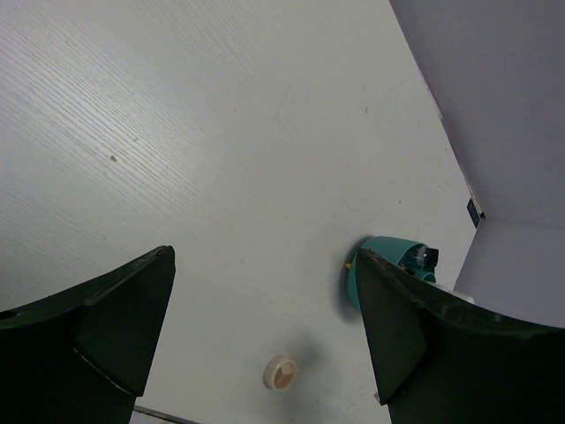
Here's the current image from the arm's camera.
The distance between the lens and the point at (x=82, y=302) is three inches.
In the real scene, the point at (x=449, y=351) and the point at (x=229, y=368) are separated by eighteen inches, point to point.
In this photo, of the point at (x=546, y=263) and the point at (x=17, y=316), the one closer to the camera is the point at (x=17, y=316).
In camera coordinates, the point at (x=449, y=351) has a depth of three inches.
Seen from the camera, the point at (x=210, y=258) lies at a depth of seventeen inches.
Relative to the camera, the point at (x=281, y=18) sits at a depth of seventeen inches.
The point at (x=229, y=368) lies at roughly eighteen inches from the camera.
